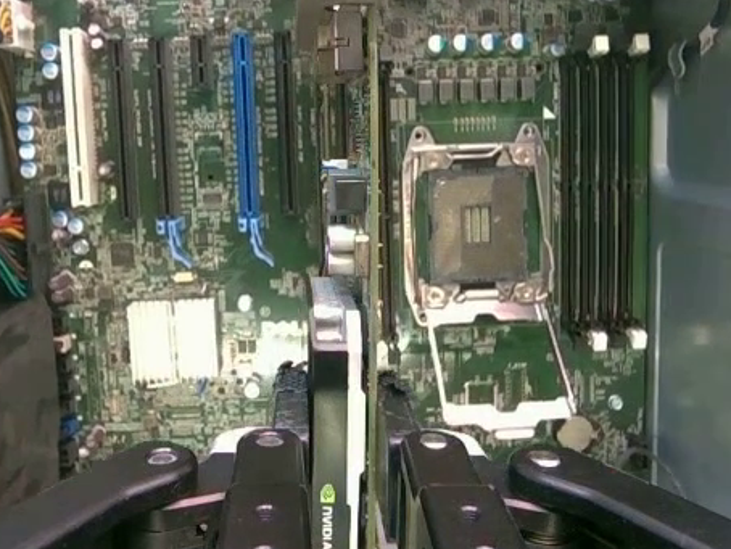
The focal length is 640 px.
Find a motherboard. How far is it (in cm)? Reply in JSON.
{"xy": [190, 150], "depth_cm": 32.1}
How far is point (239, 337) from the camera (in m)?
0.330
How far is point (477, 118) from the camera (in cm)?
32.2
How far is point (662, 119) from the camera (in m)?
0.320
